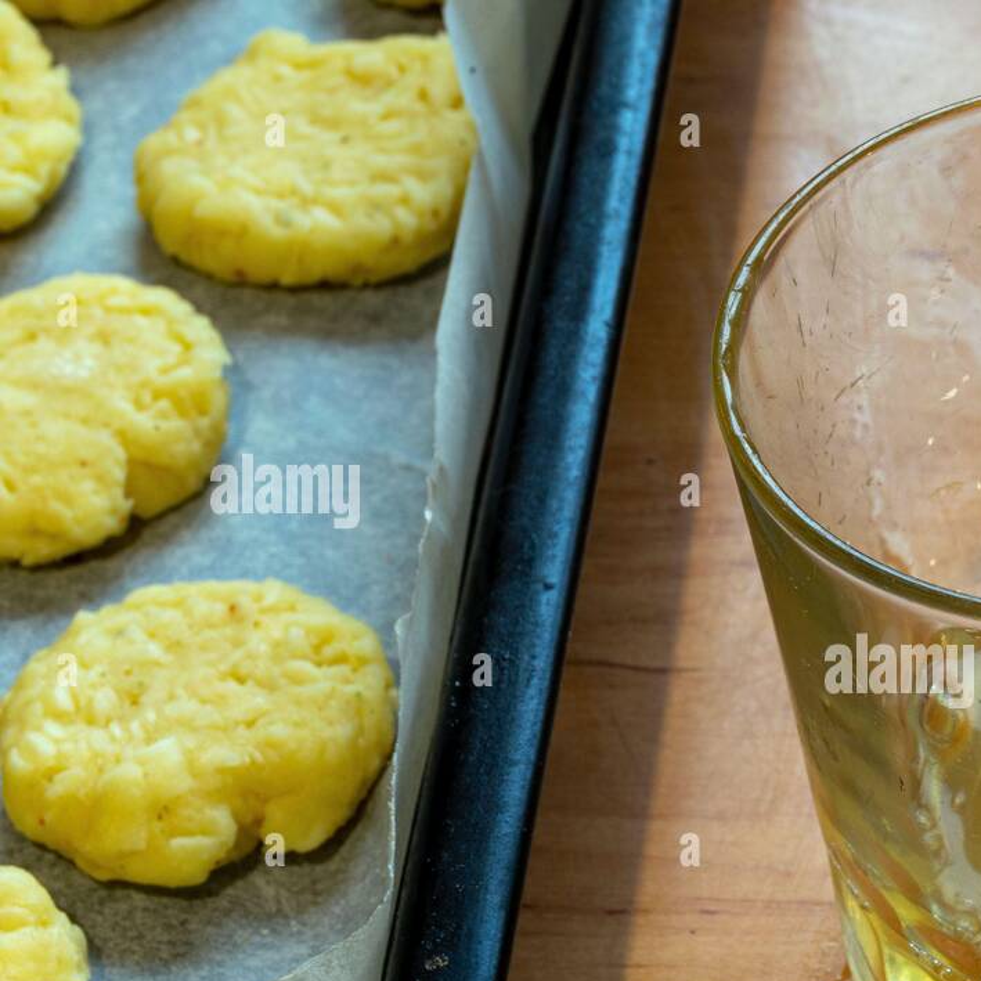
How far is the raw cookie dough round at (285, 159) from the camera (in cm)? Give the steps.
Endpoints: (134, 155), (474, 155)
Actual span ≈ 4.9 cm
Span in the image = 474 - 134 = 340 px
Focal length ≈ 4740 px
Depth = focal length × actual span / span in the image = 4740 × 4.9 / 340 = 68.3 cm
